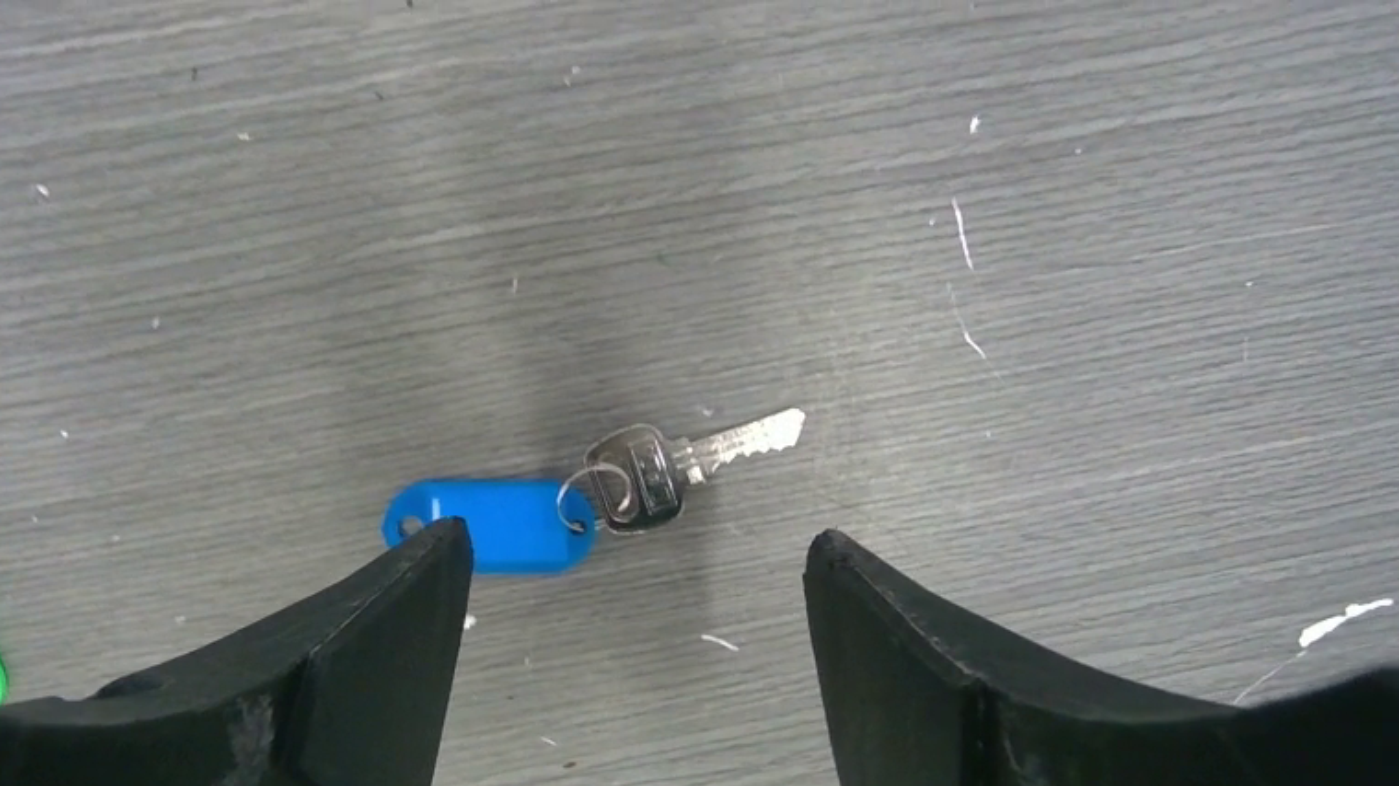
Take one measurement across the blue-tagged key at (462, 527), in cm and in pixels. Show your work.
True span ≈ 4.9 cm
Opposite edges: (381, 527), (595, 527)
Span in the image = 595 - 381 = 214 px
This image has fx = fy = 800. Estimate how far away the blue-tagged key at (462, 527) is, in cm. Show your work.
Distance from the camera = focal length · true span / span in the image = 800 · 4.9 / 214 = 18.3 cm
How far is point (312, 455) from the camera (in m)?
0.183
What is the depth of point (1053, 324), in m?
0.193
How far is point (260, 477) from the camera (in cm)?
18.2
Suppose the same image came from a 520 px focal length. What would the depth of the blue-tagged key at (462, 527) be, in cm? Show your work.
Distance from the camera = focal length · true span / span in the image = 520 · 4.9 / 214 = 11.9 cm
